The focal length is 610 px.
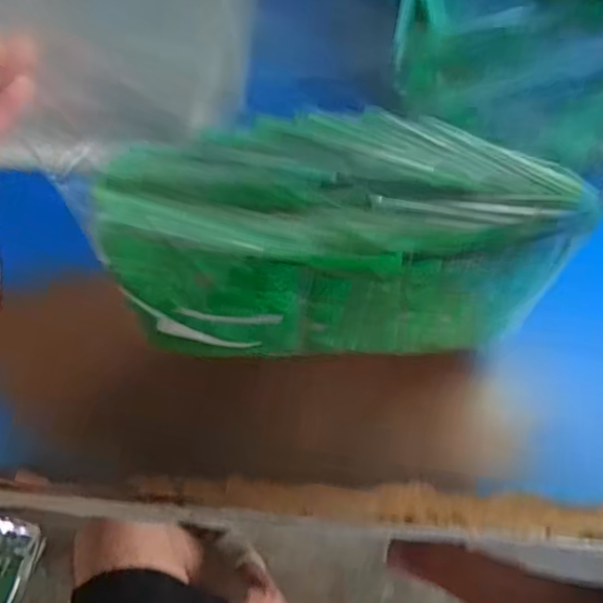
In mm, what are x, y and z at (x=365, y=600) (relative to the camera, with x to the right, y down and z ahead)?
(114, 532, 1055)

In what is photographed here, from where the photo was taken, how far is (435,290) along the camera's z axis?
1.085 ft

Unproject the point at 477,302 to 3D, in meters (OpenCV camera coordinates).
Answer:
(0.101, 0.001, 0.346)

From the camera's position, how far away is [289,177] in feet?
1.067

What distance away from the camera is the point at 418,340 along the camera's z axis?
37.9 cm

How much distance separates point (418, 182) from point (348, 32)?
0.508 metres

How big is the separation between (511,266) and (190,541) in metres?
0.564

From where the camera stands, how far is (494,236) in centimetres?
30.6

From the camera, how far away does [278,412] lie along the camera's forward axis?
47.6 centimetres

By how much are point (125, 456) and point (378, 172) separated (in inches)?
11.85

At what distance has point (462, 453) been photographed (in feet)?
1.433

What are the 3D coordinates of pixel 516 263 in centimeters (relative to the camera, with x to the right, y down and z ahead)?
(11.3, -2.0, 31.8)

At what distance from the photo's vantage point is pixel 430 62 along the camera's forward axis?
580 mm

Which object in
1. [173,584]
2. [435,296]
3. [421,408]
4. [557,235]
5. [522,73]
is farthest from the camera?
[173,584]

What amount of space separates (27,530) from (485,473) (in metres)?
0.983

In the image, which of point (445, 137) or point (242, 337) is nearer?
point (445, 137)

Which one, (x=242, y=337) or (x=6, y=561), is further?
(x=6, y=561)

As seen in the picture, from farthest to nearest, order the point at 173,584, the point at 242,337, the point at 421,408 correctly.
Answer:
1. the point at 173,584
2. the point at 421,408
3. the point at 242,337

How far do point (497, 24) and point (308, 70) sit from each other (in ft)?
0.816

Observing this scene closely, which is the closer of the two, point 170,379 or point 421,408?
point 421,408

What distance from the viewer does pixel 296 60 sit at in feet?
2.437

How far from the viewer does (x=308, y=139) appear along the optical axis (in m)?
0.324

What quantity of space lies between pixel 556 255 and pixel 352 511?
0.226 m
